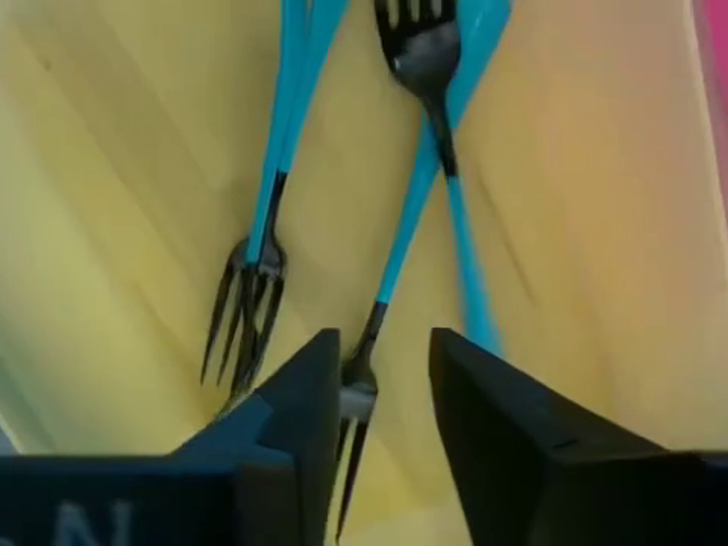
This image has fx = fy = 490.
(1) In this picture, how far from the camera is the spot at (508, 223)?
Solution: 18.6 cm
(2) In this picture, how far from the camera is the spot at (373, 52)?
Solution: 16.6 cm
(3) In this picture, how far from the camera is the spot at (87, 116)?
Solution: 16.2 cm
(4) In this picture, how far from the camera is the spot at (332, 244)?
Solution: 18.3 cm
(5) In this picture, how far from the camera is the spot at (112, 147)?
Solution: 16.6 cm
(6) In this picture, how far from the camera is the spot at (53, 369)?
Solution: 18.4 cm
